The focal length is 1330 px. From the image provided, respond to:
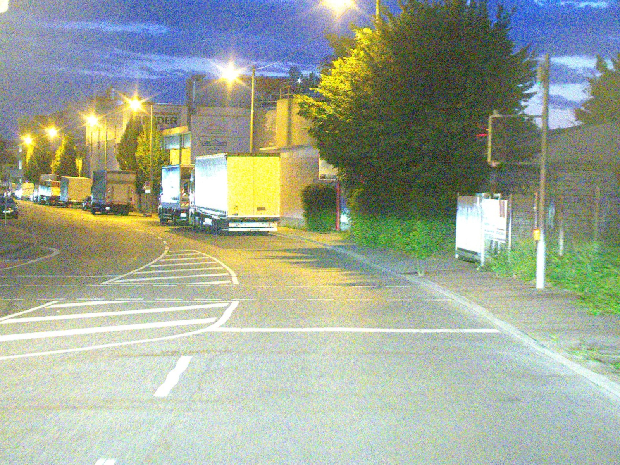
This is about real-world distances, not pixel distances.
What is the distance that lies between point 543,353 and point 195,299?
32.6ft

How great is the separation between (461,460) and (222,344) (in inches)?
304

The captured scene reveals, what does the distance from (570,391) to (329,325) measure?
728 cm

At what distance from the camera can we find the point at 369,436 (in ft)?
30.7

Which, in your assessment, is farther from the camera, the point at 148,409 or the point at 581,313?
the point at 581,313

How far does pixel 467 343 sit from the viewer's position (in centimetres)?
1636

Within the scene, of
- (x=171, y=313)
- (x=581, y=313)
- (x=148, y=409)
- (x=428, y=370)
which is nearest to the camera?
(x=148, y=409)

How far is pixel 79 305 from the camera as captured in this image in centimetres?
2235

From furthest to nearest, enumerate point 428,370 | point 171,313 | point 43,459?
point 171,313 → point 428,370 → point 43,459

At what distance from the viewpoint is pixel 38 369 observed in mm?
13074

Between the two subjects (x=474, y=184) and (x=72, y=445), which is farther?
(x=474, y=184)

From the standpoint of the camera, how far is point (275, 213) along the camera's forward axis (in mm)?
63519

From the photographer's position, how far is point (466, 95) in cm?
3776

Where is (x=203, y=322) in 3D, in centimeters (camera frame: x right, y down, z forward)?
(-153, 128, 1907)

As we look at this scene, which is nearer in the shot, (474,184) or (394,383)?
(394,383)

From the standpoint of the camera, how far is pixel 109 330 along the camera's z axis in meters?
17.6

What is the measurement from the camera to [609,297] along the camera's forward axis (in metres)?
20.2

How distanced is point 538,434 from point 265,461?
2244mm

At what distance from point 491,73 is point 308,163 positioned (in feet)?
116

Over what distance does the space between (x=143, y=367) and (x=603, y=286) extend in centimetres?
1001

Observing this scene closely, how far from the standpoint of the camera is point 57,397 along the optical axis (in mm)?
11176

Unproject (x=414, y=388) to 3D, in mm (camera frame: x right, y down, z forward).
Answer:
(942, 1396, 11982)

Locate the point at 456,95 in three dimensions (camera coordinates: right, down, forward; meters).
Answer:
(4.23, -3.94, 38.30)
